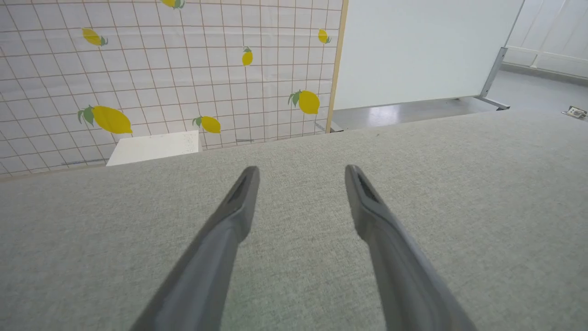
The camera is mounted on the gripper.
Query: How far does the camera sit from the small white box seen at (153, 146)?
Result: The camera sees the small white box seen at (153, 146) at a depth of 635 millimeters.
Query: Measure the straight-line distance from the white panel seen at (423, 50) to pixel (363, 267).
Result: distance from the white panel seen at (423, 50) to pixel (363, 267) is roughly 1228 millimeters
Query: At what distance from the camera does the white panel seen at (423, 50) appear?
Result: From the lens, the white panel seen at (423, 50) is about 1051 millimeters away.
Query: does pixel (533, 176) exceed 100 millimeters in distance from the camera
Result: Yes.
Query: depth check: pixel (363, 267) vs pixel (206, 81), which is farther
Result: Of pixel (363, 267) and pixel (206, 81), the more remote from the camera is pixel (206, 81).
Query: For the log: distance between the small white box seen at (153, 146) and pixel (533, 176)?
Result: The straight-line distance between the small white box seen at (153, 146) and pixel (533, 176) is 766 millimeters.
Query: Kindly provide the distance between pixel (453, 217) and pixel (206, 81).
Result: The real-world distance between pixel (453, 217) and pixel (206, 81) is approximately 661 millimeters.
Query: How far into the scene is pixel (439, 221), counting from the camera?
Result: From the viewpoint of this photo, pixel (439, 221) is 163 millimeters away.
